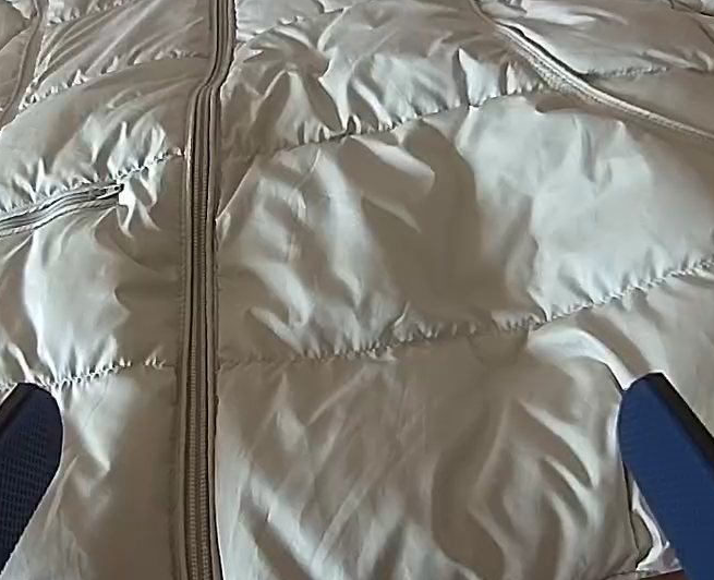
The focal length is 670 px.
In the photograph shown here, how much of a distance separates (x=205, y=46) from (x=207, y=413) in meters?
0.23

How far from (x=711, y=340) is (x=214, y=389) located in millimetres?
175

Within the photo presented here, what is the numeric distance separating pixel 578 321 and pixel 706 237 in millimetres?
56

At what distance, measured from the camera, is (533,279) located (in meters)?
0.25

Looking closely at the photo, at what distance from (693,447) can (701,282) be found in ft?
0.47

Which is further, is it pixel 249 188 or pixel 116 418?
pixel 249 188

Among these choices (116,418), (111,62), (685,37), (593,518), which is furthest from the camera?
(111,62)

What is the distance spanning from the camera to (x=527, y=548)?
0.625 ft

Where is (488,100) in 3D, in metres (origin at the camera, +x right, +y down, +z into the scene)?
(0.058, -0.081, 0.280)

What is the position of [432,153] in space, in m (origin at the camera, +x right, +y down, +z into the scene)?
(0.032, -0.057, 0.276)

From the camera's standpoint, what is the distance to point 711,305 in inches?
8.01

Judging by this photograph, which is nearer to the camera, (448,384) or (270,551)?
(270,551)

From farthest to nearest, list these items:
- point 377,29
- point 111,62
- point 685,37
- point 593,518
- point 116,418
point 111,62
point 377,29
point 685,37
point 116,418
point 593,518

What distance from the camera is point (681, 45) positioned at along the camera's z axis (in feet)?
0.88

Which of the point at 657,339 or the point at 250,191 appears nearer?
the point at 657,339

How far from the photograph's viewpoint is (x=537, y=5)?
307 millimetres

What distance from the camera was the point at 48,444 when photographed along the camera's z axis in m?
0.11

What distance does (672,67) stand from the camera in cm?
26.5

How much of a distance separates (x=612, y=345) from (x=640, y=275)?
0.094ft

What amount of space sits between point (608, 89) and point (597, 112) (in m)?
0.02

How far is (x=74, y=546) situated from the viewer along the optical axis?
7.77 inches

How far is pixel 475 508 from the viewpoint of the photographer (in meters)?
0.20

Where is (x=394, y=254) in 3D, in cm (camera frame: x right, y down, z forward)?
(1.4, -1.3, 25.5)
